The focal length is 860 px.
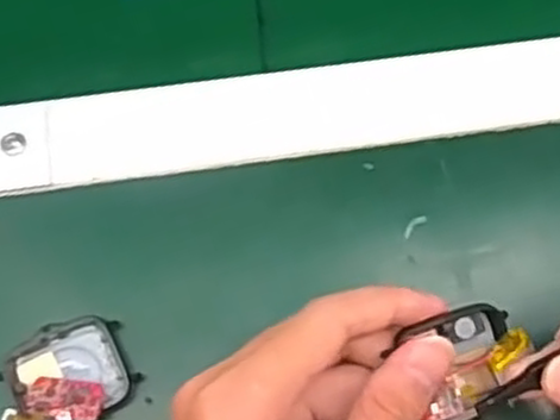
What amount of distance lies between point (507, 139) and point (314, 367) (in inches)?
6.22

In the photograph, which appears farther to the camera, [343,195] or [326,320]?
[343,195]

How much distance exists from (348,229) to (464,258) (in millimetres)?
53

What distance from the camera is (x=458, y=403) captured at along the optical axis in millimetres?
290

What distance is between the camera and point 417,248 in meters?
0.36

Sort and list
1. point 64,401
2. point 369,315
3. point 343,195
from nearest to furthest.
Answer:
point 369,315
point 64,401
point 343,195

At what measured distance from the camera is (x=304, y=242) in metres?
0.36

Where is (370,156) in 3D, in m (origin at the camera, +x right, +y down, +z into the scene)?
(0.039, -0.023, 0.369)

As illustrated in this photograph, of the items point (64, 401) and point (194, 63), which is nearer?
point (64, 401)

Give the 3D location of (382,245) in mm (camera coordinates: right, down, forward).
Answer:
(43, 15, 362)

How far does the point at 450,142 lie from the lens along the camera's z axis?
37.3 cm

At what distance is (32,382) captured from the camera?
33.2 cm

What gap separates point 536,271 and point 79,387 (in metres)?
0.20

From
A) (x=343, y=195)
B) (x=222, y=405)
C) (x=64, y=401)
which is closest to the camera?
(x=222, y=405)

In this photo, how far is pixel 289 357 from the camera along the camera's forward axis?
0.27 metres

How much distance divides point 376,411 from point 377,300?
0.123 feet

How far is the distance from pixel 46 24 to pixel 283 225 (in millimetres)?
146

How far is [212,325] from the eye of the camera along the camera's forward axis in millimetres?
350

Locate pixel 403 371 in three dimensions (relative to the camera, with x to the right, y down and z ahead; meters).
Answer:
(0.041, 0.054, 0.284)

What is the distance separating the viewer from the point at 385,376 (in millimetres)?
284

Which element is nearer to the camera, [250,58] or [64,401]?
[64,401]

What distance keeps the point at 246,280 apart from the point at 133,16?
0.451 ft

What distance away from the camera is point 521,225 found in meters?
0.37
